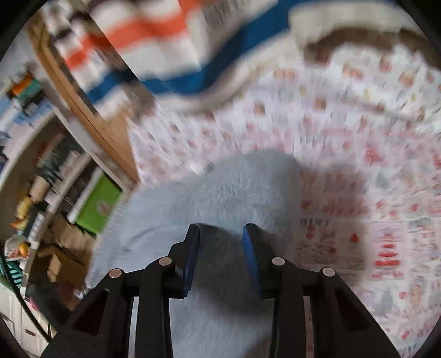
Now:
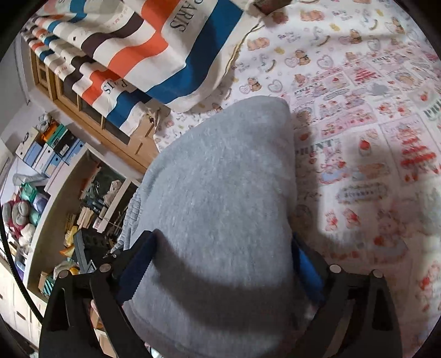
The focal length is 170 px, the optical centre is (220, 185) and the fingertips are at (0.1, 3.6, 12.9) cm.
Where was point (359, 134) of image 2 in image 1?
[353, 225]
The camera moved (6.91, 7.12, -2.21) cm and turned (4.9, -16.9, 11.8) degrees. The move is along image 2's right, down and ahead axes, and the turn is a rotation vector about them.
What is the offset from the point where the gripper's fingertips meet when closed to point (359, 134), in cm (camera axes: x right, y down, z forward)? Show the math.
Match in image 1: (353, 225)
Lens distortion: too large to triangulate
Estimated depth ≈ 11.9 cm
Right of the camera ≈ 13.6 cm
Down from the camera ≈ -5.0 cm
Offset = (right, down, depth) - fingertips = (13.6, -5.0, 11.9) - (0.1, 3.6, 12.9) = (13.5, -8.6, -1.0) cm
Between the fingers? no
